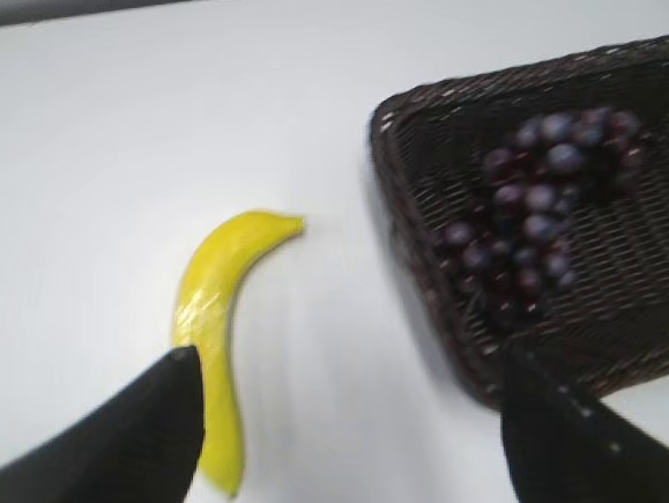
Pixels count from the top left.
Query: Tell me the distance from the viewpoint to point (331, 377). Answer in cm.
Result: Approximately 39.5cm.
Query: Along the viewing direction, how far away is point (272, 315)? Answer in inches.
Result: Approximately 15.8in.
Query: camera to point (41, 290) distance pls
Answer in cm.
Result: Approximately 38.1cm.
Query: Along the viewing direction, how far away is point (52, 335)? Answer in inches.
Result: Approximately 14.7in.
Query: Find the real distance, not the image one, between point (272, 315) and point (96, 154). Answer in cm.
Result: Approximately 17.1cm.
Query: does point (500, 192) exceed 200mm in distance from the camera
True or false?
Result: True.
